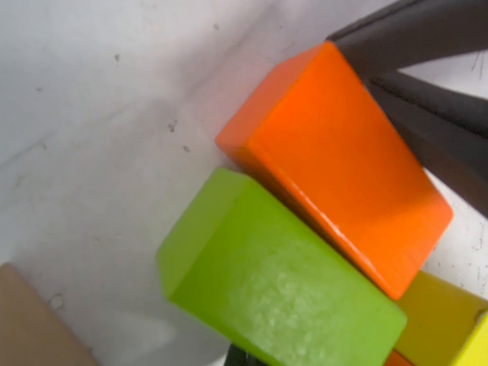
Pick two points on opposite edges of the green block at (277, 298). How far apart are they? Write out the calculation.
Physical size ~ 2.9 cm
Opposite edges: (243, 349), (318, 237)
Size in the image = sqrt((318 - 243)**2 + (349 - 237)**2) = 135 px
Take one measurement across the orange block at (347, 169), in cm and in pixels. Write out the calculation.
Physical size ~ 3.1 cm
Opposite edges: (304, 219), (389, 123)
Size in the image = sqrt((389 - 304)**2 + (219 - 123)**2) = 128 px
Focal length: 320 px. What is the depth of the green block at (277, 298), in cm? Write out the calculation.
Depth = focal length * physical size / size in the image = 320 * 2.9 / 135 = 6.9 cm
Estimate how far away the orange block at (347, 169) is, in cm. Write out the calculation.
Depth = focal length * physical size / size in the image = 320 * 3.1 / 128 = 7.8 cm
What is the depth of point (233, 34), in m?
0.09
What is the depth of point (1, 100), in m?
0.07
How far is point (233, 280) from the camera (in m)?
0.07
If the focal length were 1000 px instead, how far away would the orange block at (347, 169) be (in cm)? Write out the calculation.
Depth = focal length * physical size / size in the image = 1000 * 3.1 / 128 = 24.2 cm
